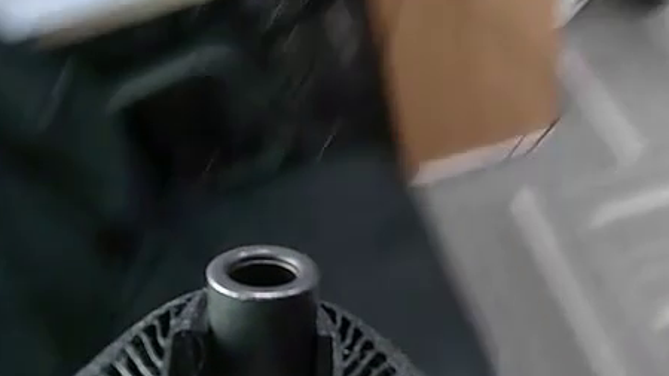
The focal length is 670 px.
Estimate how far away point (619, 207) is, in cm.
118.8
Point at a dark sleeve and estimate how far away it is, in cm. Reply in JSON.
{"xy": [263, 375], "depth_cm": 12.3}
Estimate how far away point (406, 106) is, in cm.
112.7
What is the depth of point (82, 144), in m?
0.69
